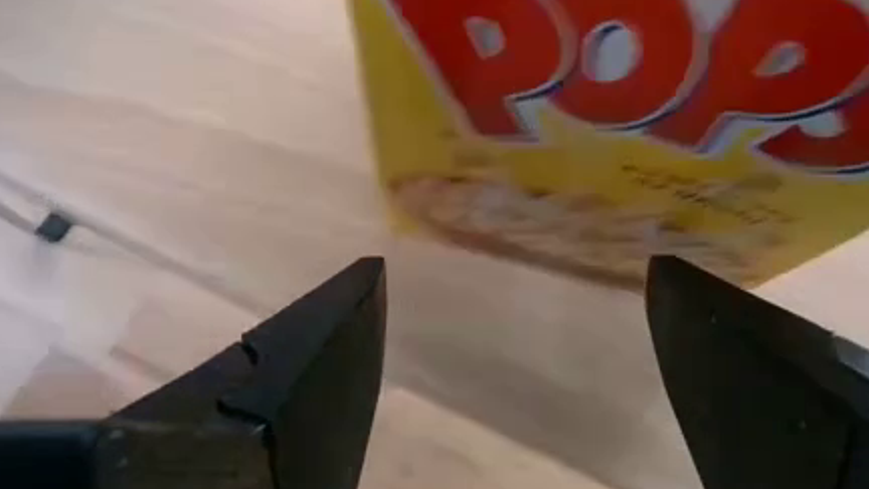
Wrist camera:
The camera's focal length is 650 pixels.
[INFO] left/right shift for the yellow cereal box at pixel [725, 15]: 1.4 centimeters to the right.
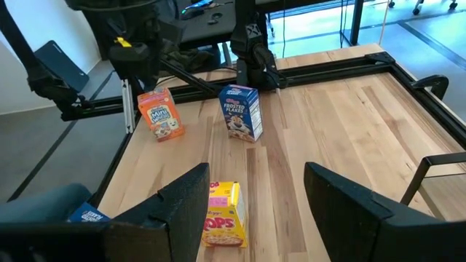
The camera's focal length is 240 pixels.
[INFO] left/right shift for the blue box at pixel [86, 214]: 22.3 centimeters to the left.
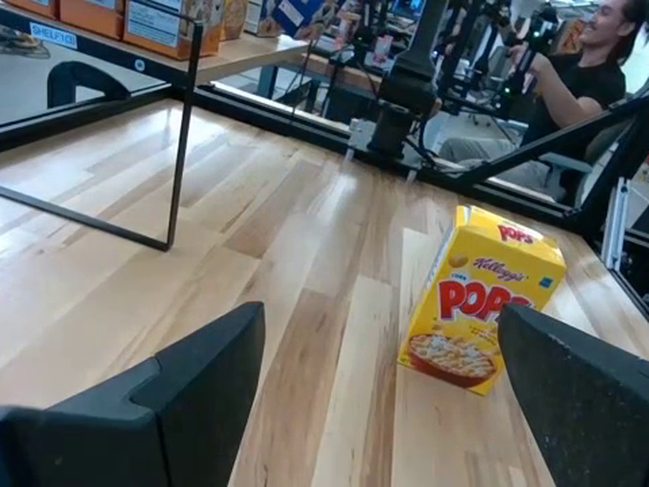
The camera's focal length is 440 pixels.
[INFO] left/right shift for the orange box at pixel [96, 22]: 18.6 centimeters to the left.
